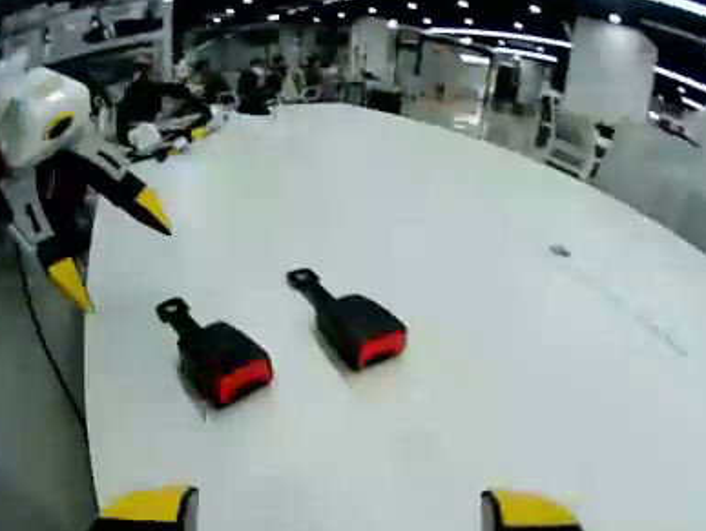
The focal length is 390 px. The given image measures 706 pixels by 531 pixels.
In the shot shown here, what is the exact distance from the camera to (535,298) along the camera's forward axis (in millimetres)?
376

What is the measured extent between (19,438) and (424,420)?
28.8cm

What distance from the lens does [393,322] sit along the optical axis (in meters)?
0.28

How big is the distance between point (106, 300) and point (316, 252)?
210 mm

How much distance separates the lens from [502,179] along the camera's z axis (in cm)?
68.9

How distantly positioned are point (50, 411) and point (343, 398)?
0.714 feet

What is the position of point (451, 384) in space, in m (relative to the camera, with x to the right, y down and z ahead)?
(0.074, 0.085, 0.269)

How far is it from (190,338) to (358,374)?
12.0cm

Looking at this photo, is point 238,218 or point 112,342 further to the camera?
point 238,218

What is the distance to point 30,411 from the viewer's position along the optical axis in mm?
194

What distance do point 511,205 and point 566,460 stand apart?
0.44 meters

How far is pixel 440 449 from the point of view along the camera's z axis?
0.727ft

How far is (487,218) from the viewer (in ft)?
1.71

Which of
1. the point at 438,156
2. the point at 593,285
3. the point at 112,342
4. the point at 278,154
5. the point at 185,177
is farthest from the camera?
the point at 438,156

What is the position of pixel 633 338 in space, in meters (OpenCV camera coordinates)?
(0.320, 0.067, 0.348)

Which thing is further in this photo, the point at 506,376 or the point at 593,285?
the point at 593,285

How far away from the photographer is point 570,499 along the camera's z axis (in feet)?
0.64

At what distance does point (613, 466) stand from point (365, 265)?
290mm

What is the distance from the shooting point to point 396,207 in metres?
0.51

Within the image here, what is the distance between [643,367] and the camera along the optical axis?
1.016 feet

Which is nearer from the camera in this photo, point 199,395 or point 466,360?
point 199,395

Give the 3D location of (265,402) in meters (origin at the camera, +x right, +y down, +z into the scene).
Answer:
(-0.057, 0.089, 0.236)

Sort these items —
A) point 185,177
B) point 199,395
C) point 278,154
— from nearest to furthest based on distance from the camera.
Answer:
point 199,395 → point 185,177 → point 278,154
